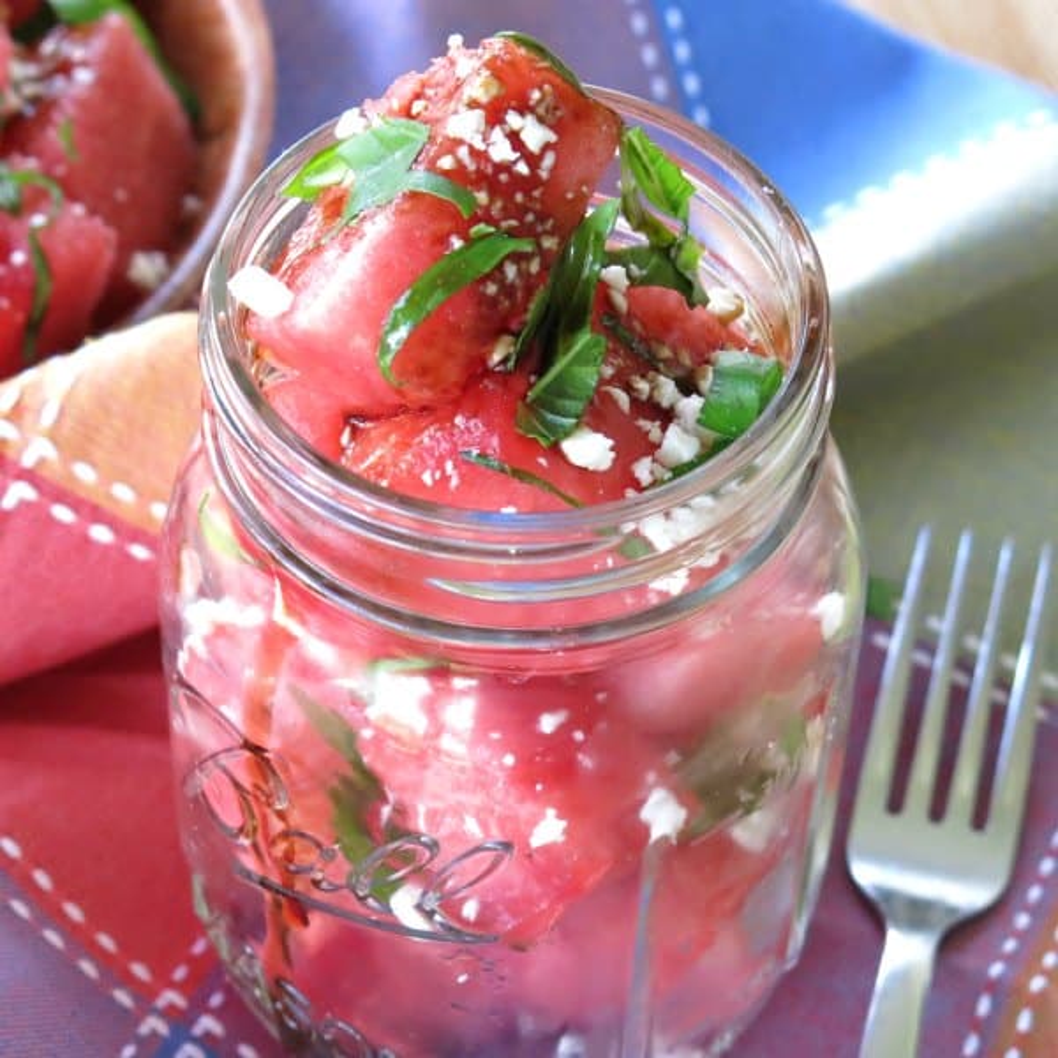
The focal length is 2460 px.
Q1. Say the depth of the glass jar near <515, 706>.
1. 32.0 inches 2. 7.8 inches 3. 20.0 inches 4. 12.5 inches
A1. 4. 12.5 inches

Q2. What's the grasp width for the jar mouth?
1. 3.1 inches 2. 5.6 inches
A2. 1. 3.1 inches

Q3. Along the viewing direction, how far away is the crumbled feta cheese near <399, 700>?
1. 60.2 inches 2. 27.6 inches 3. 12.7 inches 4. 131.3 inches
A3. 3. 12.7 inches

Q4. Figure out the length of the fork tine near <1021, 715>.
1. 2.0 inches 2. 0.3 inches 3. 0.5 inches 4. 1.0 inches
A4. 1. 2.0 inches

